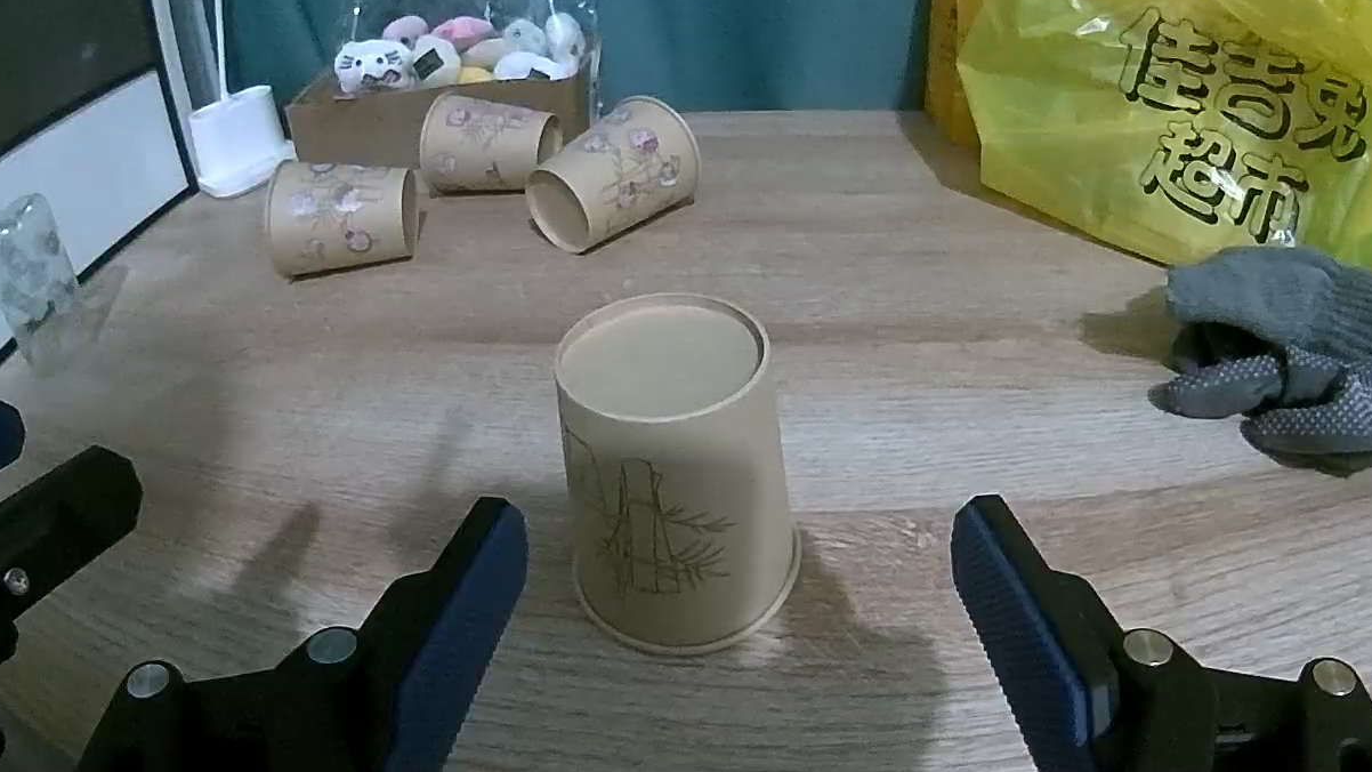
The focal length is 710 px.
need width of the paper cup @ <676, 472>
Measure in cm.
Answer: 5.6 cm.
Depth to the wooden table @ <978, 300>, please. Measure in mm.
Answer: 335 mm.
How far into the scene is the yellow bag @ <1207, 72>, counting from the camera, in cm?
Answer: 32.6 cm.
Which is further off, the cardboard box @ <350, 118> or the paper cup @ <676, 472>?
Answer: The cardboard box.
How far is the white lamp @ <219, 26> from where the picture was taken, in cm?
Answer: 47.8 cm.
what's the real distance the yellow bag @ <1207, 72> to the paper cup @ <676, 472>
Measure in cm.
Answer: 37.8 cm.
